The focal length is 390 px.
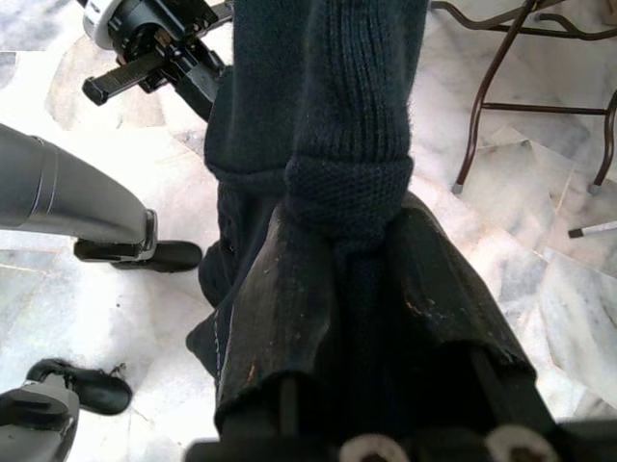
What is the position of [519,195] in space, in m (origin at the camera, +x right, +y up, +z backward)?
(0.548, 0.075, -1.001)

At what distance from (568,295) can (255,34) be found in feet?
3.611

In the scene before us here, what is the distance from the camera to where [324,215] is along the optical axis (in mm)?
68

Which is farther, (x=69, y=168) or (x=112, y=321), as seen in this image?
(x=112, y=321)

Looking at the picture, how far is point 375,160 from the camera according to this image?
0.065 m

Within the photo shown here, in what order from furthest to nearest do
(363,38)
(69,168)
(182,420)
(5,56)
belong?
(5,56) > (182,420) > (69,168) > (363,38)

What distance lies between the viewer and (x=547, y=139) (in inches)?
41.81

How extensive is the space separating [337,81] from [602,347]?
3.814 feet

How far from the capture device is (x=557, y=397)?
88.0cm

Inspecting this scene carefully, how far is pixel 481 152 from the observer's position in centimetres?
101.6

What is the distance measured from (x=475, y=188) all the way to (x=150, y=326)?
827 millimetres

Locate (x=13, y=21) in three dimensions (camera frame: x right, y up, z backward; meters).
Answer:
(-0.688, 0.473, -0.902)

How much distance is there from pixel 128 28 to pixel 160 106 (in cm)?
72.1

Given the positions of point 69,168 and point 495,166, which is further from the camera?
point 495,166

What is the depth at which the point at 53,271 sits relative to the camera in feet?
2.475

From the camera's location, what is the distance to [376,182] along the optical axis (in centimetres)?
6.5

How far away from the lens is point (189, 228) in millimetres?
826

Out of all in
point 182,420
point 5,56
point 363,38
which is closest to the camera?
point 363,38

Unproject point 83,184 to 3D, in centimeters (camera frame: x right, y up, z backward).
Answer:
(-21.3, 3.8, -36.5)

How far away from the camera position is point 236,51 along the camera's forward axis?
4.15 inches

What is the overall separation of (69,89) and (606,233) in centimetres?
137.6

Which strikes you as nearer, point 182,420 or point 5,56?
point 182,420

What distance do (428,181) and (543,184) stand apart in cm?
32.7
